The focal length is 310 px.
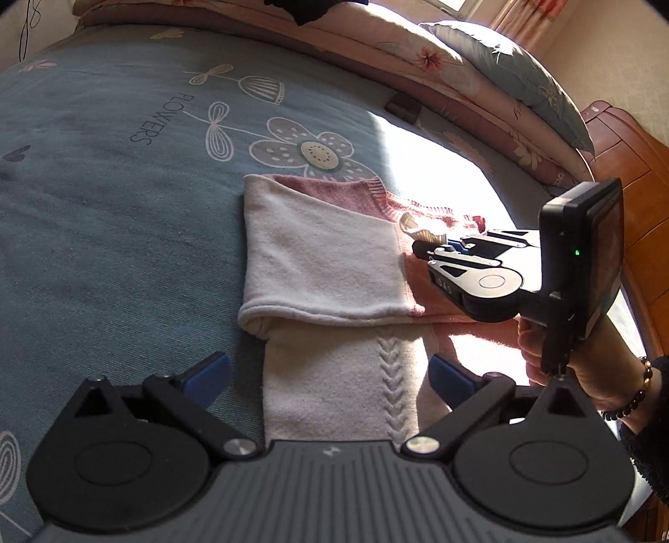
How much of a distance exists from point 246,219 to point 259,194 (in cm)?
2.9

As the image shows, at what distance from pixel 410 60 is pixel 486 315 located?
0.77 m

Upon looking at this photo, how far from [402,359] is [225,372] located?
0.16 m

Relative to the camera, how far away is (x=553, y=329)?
15.1cm

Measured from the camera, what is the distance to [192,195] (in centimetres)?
26.4

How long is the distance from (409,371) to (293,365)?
98 millimetres

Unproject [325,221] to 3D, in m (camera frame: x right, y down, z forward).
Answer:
(-0.005, -0.059, 0.298)

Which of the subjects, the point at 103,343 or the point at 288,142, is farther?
the point at 288,142

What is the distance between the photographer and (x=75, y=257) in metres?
0.18

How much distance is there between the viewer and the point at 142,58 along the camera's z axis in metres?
0.38

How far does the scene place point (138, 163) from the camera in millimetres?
257

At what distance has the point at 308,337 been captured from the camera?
22.4 centimetres

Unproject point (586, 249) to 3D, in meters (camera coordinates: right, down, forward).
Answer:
(0.133, -0.017, 0.122)

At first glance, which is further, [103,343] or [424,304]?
[424,304]

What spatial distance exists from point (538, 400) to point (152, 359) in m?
0.21

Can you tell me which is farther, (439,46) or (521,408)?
(439,46)

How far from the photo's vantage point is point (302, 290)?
0.24 metres

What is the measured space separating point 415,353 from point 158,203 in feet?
0.87

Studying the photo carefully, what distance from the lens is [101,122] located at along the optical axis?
26.6 cm

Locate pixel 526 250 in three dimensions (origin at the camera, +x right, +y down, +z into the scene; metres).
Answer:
(0.154, -0.025, 0.211)

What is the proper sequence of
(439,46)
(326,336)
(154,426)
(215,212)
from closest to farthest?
1. (154,426)
2. (326,336)
3. (215,212)
4. (439,46)

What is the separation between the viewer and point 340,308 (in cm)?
24.5

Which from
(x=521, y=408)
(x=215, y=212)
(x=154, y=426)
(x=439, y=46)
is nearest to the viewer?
(x=154, y=426)
